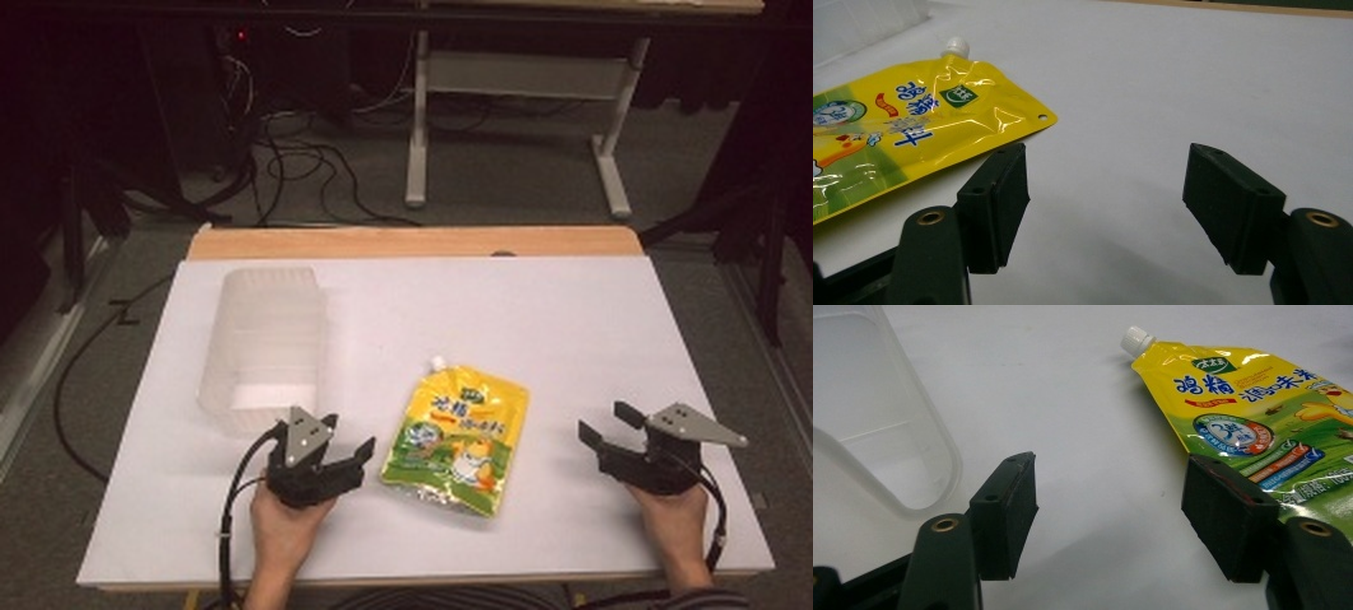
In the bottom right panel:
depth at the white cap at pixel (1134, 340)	21.8 cm.
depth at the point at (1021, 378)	21.2 cm.
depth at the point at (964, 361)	22.4 cm.
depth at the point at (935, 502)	13.7 cm.
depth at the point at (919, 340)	24.3 cm.
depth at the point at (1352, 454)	12.2 cm.
